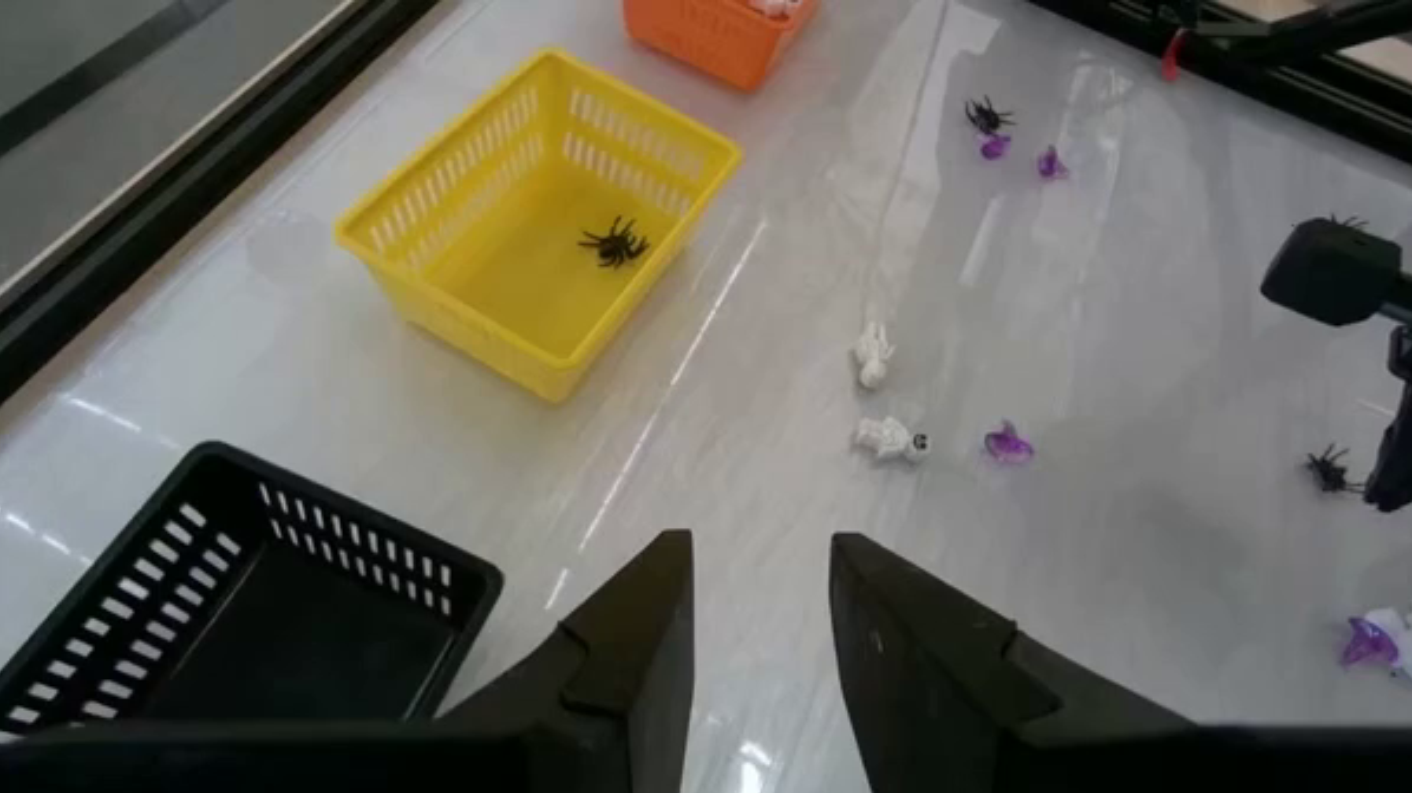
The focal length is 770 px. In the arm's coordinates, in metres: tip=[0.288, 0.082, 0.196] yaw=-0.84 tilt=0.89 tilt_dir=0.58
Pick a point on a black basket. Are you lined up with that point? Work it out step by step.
Black basket: at (216, 619)
Going straight down, the gripper lands at: (630, 758)
Gap right in the picture ~ -0.150 m
Gap up in the picture ~ 0.042 m
Picture right, in the arm's axes = (cos(yaw), sin(yaw)) = (cos(-0.84), sin(-0.84)) = (0.667, -0.745)
Picture up, in the arm's axes = (-sin(yaw), cos(yaw)) = (0.745, 0.667)
Move = gap right * picture right + gap up * picture up = -0.150 * (0.667, -0.745) + 0.042 * (0.745, 0.667) = (-0.069, 0.140) m
Target = tip + move = (0.288, 0.082) + (-0.069, 0.140) = (0.219, 0.222) m
Length of the move = sqrt((-0.069)**2 + 0.140**2) = 0.156 m
Lined up (within 0.02 m)? 0.156 >= 0.02, so no
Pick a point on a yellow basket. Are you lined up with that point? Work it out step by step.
Yellow basket: at (489, 331)
Going straight down, the gripper lands at: (630, 758)
Gap right in the picture ~ -0.065 m
Gap up in the picture ~ 0.144 m
Picture right, in the arm's axes = (cos(yaw), sin(yaw)) = (cos(-0.84), sin(-0.84)) = (0.667, -0.745)
Picture up, in the arm's axes = (-sin(yaw), cos(yaw)) = (0.745, 0.667)
Move = gap right * picture right + gap up * picture up = -0.065 * (0.667, -0.745) + 0.144 * (0.745, 0.667) = (0.064, 0.144) m
Target = tip + move = (0.288, 0.082) + (0.064, 0.144) = (0.352, 0.226) m
Length of the move = sqrt(0.064**2 + 0.144**2) = 0.158 m
Lined up (within 0.02 m)? 0.158 >= 0.02, so no
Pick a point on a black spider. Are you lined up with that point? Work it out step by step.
Black spider: at (615, 241)
Going straight down, the gripper lands at: (630, 758)
Gap right in the picture ~ -0.018 m
Gap up in the picture ~ 0.238 m
Picture right, in the arm's axes = (cos(yaw), sin(yaw)) = (cos(-0.84), sin(-0.84)) = (0.667, -0.745)
Picture up, in the arm's axes = (-sin(yaw), cos(yaw)) = (0.745, 0.667)
Move = gap right * picture right + gap up * picture up = -0.018 * (0.667, -0.745) + 0.238 * (0.745, 0.667) = (0.165, 0.172) m
Target = tip + move = (0.288, 0.082) + (0.165, 0.172) = (0.453, 0.254) m
Length of the move = sqrt(0.165**2 + 0.172**2) = 0.238 m
Lined up (within 0.02 m)? 0.238 >= 0.02, so no
